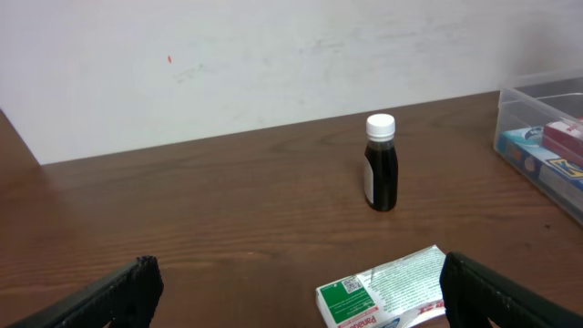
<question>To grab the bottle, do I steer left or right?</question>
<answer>In this image, the bottle sits on the gripper's right.</answer>
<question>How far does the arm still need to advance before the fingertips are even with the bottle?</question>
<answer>Along where the gripper points, the separation between its tips and the bottle is 22.4 cm.</answer>
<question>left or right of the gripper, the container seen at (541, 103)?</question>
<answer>The container seen at (541, 103) lies to the gripper's right.</answer>
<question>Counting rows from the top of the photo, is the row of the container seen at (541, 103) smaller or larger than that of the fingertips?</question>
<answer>The row number is smaller for the container seen at (541, 103).</answer>
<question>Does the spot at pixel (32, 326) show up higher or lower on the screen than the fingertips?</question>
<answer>In the picture, the spot at pixel (32, 326) appears lower than the fingertips.</answer>
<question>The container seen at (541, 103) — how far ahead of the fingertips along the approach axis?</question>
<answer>The fingertips would draw even with the container seen at (541, 103) after a forward move of 23.9 cm.</answer>
